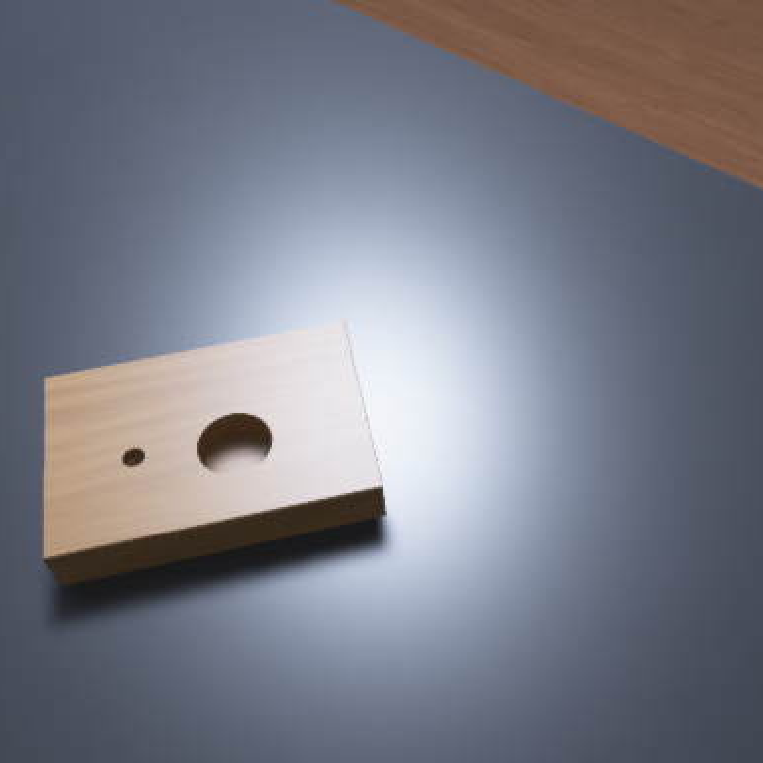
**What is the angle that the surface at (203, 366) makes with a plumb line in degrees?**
90 degrees

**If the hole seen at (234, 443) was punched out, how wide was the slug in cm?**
2.8 centimetres

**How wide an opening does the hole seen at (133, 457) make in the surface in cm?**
0.8 centimetres

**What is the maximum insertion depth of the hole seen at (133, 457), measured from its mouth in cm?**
0.5 centimetres

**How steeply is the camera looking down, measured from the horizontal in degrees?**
51 degrees

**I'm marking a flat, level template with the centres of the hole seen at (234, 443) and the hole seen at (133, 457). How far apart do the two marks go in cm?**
3.7 centimetres

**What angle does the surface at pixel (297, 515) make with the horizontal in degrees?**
89 degrees

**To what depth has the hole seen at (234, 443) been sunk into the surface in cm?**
1.3 centimetres

